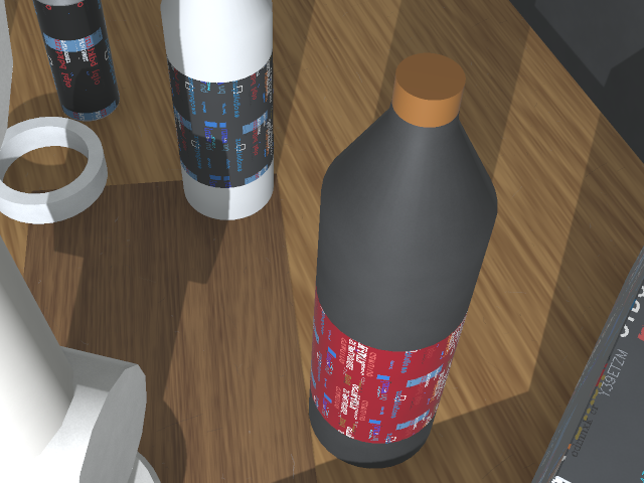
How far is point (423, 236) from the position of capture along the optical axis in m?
0.408

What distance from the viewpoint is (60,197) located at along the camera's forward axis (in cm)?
70.0

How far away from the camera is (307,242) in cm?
71.4

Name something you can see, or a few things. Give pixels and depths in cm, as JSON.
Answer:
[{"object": "bottle", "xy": [396, 268], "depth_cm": 41.6}]

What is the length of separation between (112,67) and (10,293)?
486 mm

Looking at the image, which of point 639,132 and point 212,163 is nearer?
point 212,163

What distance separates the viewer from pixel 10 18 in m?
0.871

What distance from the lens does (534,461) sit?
0.606 meters

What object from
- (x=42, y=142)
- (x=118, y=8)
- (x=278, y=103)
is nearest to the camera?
(x=42, y=142)

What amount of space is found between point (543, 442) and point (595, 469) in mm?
236

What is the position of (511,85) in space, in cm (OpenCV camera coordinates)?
(17.9, -14.8, 83.8)

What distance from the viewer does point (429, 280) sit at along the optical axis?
1.391 ft

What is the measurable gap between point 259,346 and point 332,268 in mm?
218

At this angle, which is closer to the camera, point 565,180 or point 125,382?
point 125,382

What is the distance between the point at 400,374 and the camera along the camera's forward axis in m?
0.495

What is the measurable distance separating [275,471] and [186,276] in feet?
0.576

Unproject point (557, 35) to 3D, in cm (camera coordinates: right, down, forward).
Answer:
(24.7, -21.6, 93.1)

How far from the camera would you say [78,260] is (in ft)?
2.273
